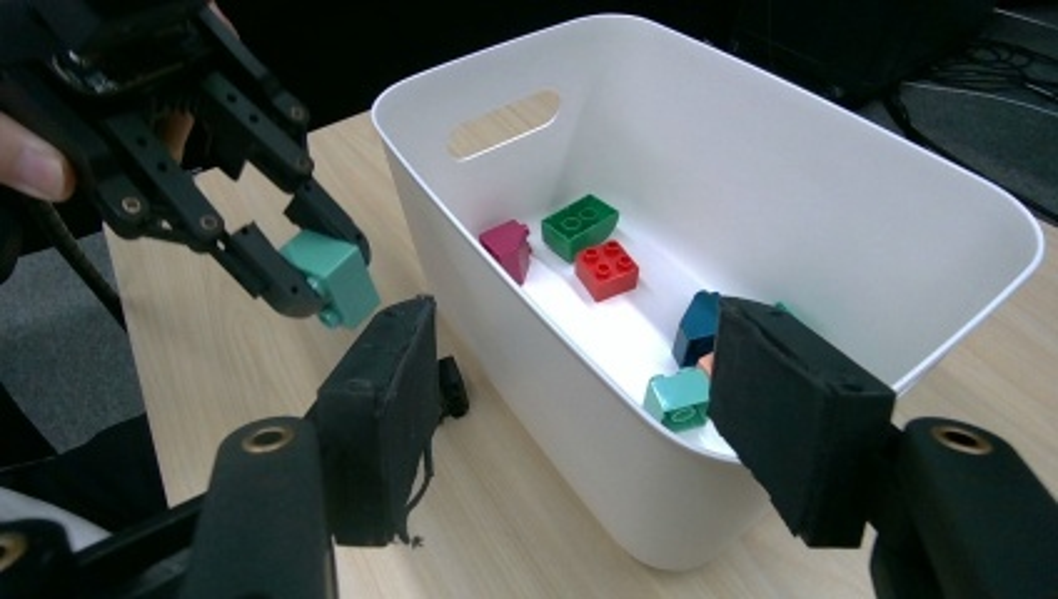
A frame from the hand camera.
### How wide does the hand have to open to take the red block @ <607, 268>? (Unit: mm) Number only.
36

### How long is the green block @ <577, 228>? (Unit: mm) Number only.
52

